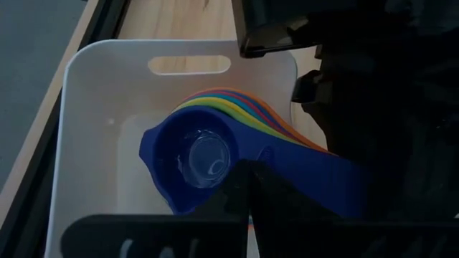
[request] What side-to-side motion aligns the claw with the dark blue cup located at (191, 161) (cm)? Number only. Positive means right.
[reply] -3.4
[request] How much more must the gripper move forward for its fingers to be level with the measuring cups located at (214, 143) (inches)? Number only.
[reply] 1.0
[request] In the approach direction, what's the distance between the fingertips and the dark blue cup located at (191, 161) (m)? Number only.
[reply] 0.026
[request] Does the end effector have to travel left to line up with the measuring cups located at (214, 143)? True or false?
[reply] True
